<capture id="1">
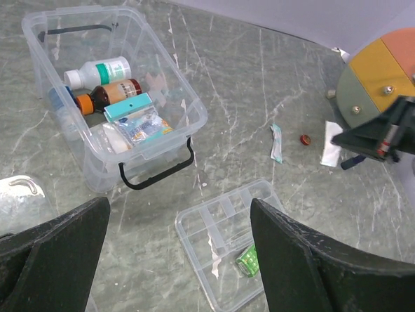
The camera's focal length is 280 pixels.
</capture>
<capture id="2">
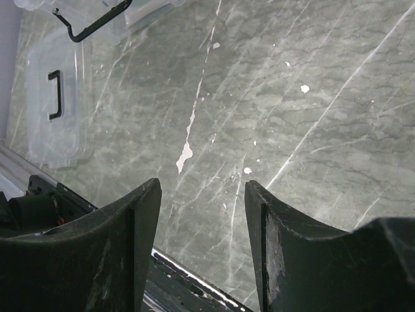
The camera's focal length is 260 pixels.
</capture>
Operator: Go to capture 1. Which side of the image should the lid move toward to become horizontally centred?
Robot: Right
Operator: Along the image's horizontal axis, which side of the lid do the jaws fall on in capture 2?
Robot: Right
